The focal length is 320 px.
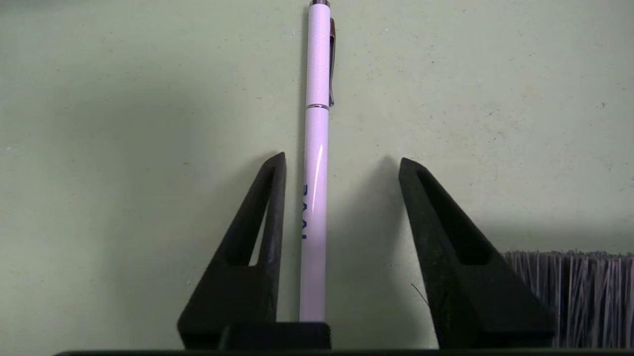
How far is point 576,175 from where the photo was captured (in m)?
0.13

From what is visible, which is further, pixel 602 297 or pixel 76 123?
pixel 76 123

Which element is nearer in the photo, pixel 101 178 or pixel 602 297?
pixel 602 297

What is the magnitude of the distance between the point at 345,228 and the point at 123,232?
0.08 meters

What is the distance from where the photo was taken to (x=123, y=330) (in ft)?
0.37

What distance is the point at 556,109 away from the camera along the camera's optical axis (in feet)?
0.45

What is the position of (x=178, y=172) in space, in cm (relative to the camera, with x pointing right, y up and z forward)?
(-5.2, 0.1, 12.3)

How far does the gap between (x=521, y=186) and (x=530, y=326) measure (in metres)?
0.09

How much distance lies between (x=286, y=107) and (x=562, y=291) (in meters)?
0.12

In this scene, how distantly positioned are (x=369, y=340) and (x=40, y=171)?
0.457 feet

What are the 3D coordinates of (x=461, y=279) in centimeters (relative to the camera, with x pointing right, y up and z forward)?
(3.3, -2.3, 7.1)

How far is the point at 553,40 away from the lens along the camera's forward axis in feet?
0.47

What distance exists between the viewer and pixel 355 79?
0.13m

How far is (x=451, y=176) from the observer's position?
13.0cm

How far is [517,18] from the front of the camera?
14.3cm

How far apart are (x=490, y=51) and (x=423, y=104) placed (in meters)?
0.04

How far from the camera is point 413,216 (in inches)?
4.03

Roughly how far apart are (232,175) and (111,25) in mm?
79

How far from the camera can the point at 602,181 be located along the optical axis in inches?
5.31

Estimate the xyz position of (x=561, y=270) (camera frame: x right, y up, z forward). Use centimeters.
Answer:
(8.0, -3.0, 10.2)
